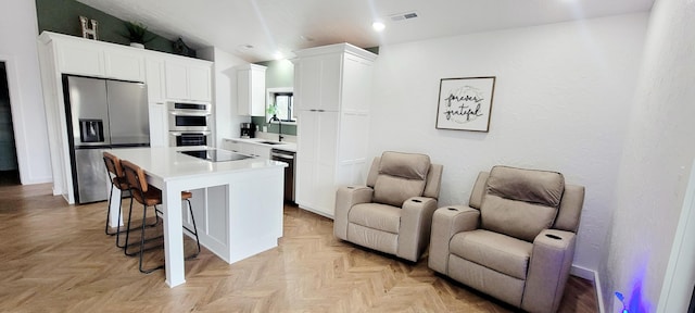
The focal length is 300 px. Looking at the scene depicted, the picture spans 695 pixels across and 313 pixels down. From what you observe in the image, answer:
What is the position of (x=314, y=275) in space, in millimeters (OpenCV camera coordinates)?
(-277, 996, 2475)

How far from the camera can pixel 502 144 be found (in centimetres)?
297

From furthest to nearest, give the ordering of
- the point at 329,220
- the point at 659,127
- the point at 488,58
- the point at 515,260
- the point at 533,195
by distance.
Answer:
the point at 329,220
the point at 488,58
the point at 533,195
the point at 515,260
the point at 659,127

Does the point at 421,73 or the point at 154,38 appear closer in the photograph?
the point at 421,73

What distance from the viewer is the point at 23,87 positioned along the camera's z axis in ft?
14.9

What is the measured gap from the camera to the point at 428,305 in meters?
2.15

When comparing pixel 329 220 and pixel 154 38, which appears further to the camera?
pixel 154 38

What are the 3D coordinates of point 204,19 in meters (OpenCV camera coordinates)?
(-2.01, -1.93, 4.16)

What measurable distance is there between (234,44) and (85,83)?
6.81 ft

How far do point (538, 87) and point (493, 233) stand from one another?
1414 mm

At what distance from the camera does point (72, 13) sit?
433cm

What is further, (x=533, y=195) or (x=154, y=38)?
(x=154, y=38)

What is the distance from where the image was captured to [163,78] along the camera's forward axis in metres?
4.71

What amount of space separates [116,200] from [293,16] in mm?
2861

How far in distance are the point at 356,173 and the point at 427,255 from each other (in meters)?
1.41

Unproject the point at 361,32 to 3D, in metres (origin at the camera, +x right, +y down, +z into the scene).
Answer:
(0.16, -1.47, 3.49)

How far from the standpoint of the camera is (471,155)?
316 cm

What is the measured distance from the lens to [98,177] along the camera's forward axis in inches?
163

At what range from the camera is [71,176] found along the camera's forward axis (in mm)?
3996

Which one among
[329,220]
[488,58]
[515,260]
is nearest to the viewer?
[515,260]

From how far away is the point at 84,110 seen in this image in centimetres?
393

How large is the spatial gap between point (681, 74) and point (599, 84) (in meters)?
1.37

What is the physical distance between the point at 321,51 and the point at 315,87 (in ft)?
1.42
